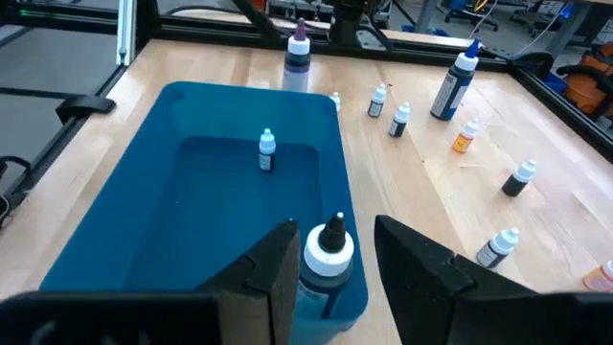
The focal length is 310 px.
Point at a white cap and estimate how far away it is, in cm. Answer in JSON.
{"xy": [266, 138], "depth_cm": 32.0}
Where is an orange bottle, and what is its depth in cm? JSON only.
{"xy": [465, 138], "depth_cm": 41.0}
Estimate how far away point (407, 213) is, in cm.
33.1
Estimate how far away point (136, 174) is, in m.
0.266
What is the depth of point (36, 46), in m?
2.286
